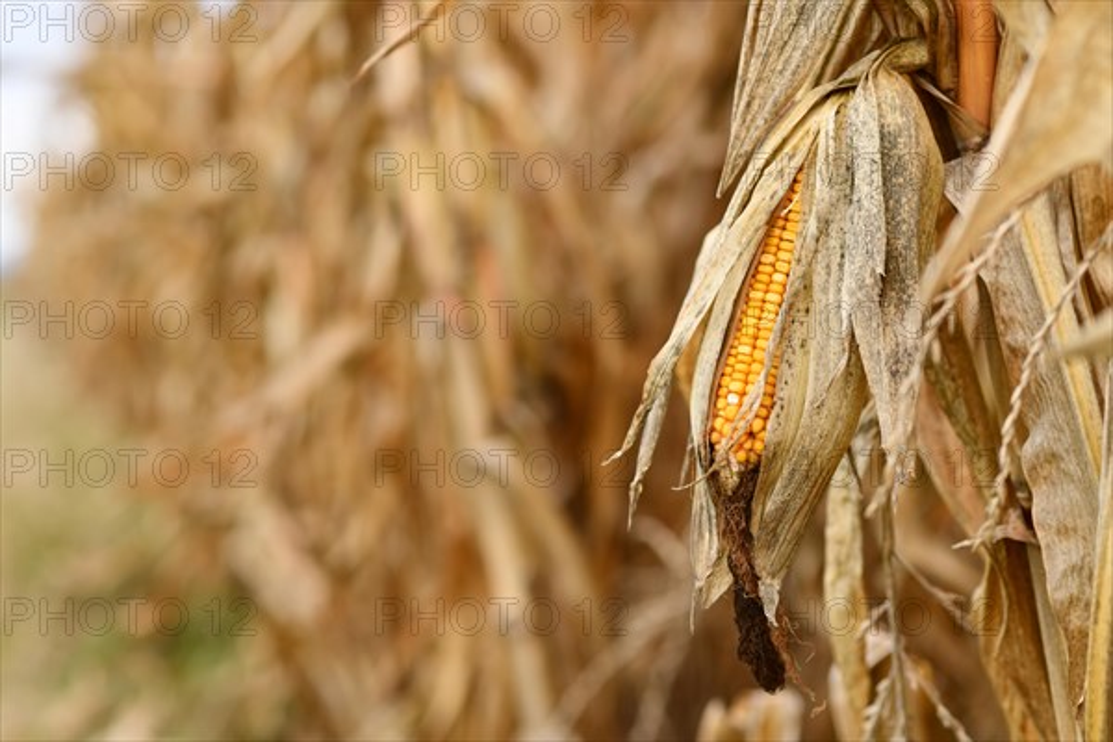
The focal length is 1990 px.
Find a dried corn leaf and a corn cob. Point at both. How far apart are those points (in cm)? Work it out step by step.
Dried corn leaf: pixel (1052, 425), depth ≈ 91.9 cm
Corn cob: pixel (757, 334), depth ≈ 87.5 cm
Difference in the image plane ≈ 14.7 cm
Depth difference = 91.9 - 87.5 = 4.4 cm
Straight-line distance = sqrt(difference in the image plane^2 + depth difference^2) = sqrt(14.7^2 + 4.4^2) = 15.3 cm
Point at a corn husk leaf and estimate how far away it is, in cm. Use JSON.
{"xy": [889, 234], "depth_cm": 87.0}
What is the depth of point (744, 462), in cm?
86.4
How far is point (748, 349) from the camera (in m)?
0.872
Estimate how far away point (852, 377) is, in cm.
86.6
